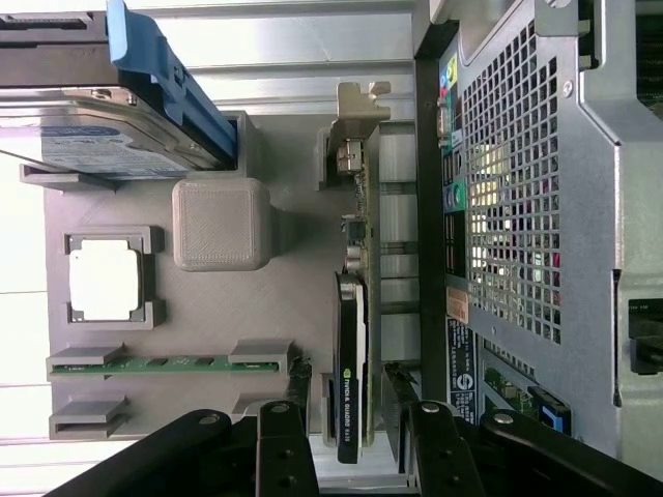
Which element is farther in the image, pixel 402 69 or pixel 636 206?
pixel 402 69

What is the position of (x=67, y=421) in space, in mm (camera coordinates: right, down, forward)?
(-160, 103, 246)

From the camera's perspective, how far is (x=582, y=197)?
0.12 m

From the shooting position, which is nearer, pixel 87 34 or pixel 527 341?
pixel 87 34

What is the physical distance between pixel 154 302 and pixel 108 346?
4.6 cm

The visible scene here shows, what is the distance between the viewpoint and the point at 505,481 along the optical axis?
0.306 feet

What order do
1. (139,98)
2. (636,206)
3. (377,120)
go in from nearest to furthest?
(636,206) < (139,98) < (377,120)

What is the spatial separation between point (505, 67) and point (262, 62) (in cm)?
16.2

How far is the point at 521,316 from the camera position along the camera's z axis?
160mm

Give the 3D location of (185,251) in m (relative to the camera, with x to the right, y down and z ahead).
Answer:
(-0.045, -0.001, 0.128)

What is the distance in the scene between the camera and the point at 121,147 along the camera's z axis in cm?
17.7

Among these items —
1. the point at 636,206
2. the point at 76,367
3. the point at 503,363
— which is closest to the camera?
the point at 636,206

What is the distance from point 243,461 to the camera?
0.09 metres

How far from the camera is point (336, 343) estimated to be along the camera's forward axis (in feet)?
0.66

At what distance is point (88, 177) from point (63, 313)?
89mm

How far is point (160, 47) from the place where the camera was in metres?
0.12

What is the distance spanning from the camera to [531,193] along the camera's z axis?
0.483 ft

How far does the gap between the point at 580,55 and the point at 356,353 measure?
0.472ft

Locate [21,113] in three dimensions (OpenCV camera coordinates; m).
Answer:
(-0.100, -0.045, 0.130)

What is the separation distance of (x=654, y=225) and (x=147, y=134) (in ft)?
0.55

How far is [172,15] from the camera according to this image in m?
0.27

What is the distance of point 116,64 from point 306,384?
0.351 feet

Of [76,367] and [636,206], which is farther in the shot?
[76,367]
